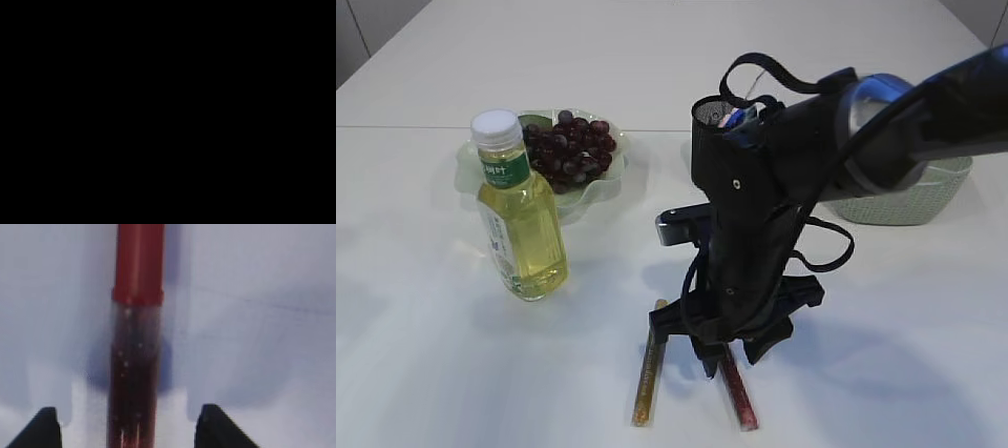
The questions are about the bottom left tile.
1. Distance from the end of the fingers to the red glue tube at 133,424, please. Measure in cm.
Around 0.3 cm to the red glue tube at 133,424.
